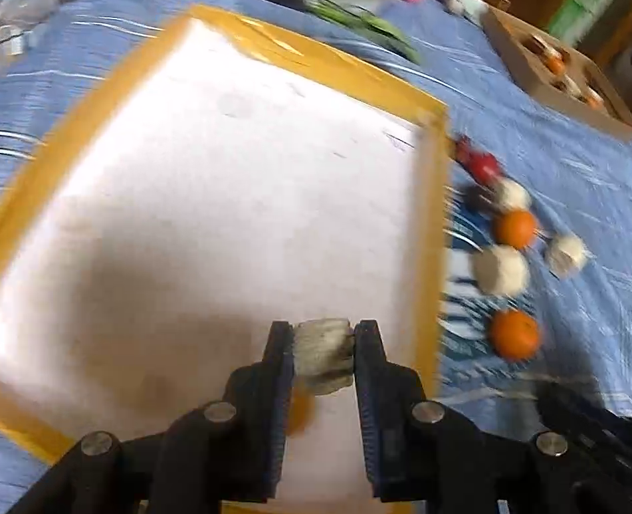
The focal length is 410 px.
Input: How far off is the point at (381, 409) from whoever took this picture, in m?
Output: Depth: 0.082 metres.
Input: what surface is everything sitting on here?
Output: Things are laid out on a surface covered with blue cloth.
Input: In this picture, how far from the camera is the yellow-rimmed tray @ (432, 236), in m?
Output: 0.247 metres from the camera.
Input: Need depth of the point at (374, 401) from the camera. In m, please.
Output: That's 0.085 metres.
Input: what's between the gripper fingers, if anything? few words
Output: a pale, off-white chunk
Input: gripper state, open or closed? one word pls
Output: Closed
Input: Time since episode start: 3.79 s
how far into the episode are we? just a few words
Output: 3.79 s in
